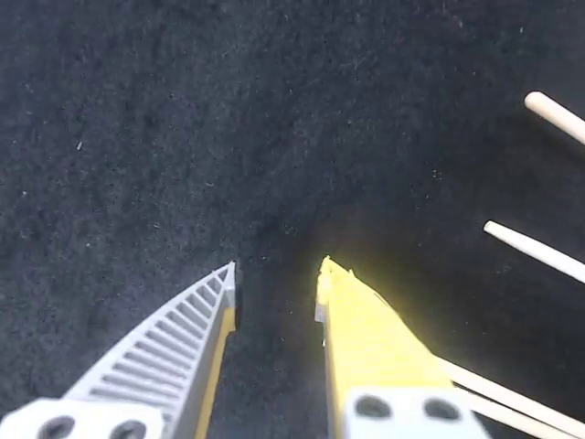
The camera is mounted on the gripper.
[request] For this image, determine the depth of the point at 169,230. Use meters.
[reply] 0.156 meters
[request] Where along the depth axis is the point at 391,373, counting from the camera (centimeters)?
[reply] 8.4 centimeters
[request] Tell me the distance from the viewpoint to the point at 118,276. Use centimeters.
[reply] 15.7 centimeters
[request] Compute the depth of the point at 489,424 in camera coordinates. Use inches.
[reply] 6.3 inches
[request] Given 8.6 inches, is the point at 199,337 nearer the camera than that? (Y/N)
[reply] Y
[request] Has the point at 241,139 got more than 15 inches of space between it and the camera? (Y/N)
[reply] N
